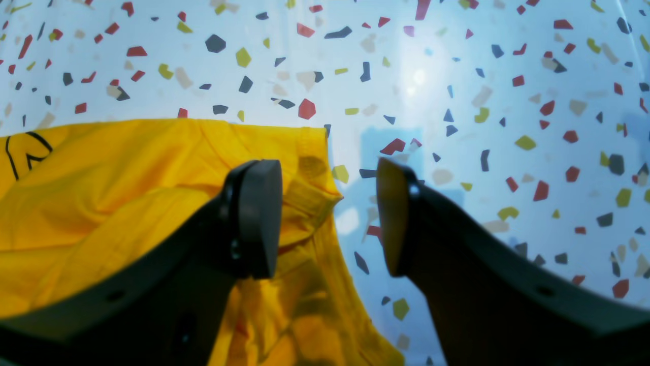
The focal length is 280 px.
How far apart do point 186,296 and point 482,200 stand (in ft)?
0.62

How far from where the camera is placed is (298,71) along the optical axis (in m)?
0.20

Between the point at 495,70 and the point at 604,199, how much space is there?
11.9 cm

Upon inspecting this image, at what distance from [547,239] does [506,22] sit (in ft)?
0.53

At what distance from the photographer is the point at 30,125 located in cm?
19.5

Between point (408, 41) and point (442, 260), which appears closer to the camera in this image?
point (442, 260)

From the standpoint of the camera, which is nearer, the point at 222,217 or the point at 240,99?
the point at 222,217

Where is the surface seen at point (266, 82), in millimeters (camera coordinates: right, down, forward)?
(-43, -74, 204)

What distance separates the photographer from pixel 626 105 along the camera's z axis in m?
0.20

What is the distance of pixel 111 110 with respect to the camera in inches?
7.87

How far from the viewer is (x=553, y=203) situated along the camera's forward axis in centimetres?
19.3

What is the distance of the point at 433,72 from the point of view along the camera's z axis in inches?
8.02

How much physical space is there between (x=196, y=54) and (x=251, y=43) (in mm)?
41

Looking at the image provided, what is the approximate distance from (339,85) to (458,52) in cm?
9.2

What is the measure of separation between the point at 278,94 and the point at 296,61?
1.13 inches

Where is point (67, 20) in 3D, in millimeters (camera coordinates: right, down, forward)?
(-194, -122, 205)

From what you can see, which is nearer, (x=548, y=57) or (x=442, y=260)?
(x=442, y=260)

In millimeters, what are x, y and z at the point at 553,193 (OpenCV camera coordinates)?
(160, 7, 194)

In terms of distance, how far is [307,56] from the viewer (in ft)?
0.68

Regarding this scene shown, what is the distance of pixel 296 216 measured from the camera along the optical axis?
0.592ft

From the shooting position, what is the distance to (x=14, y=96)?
0.648 feet
